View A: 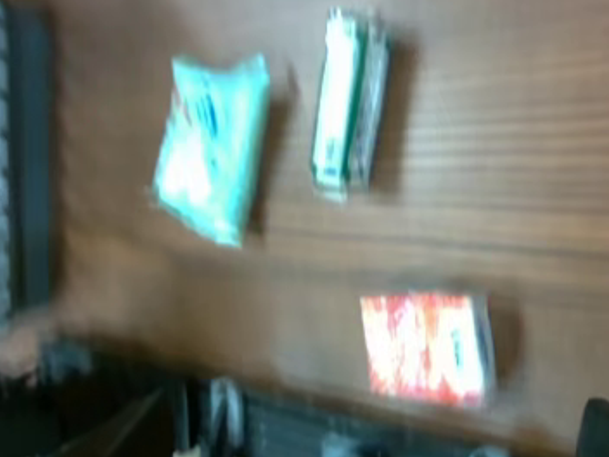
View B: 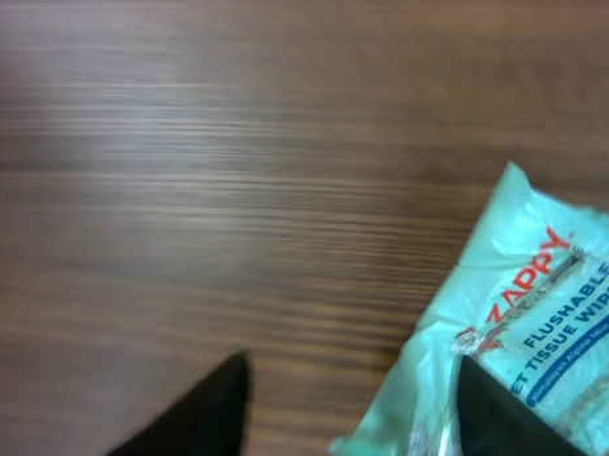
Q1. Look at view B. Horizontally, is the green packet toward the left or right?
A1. right

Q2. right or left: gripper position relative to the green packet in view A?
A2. right

